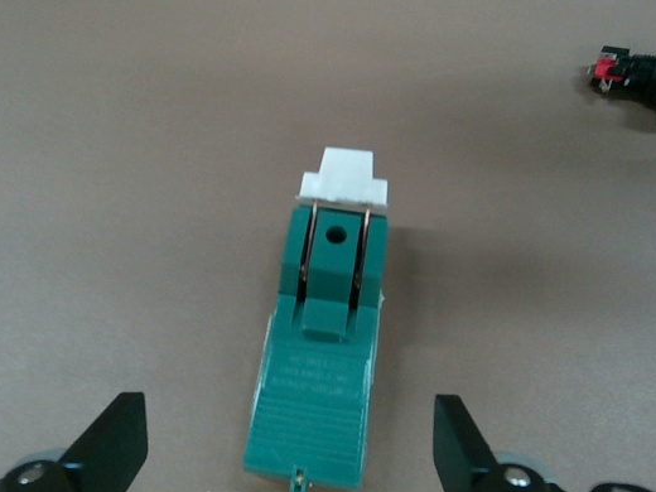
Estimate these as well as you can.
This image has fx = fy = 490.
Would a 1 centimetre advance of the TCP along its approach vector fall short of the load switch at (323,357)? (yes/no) Yes
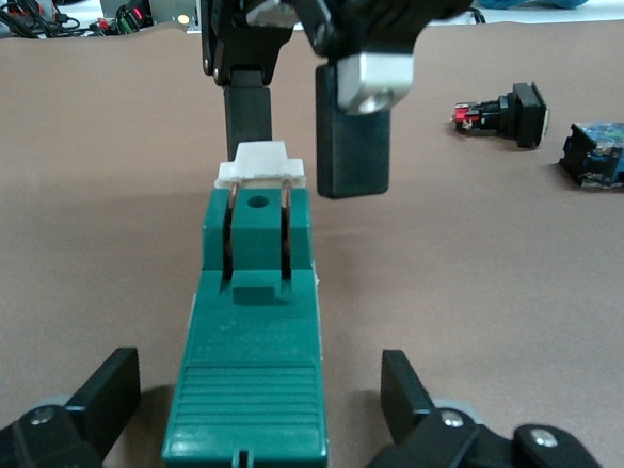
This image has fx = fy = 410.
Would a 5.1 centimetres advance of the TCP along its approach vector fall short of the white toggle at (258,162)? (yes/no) No
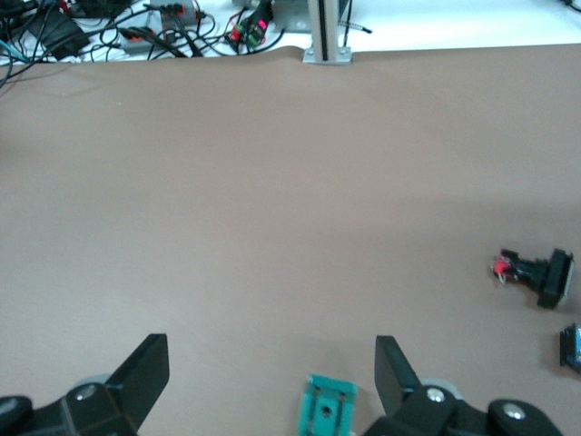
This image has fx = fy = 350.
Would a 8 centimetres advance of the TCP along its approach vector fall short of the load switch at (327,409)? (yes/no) Yes
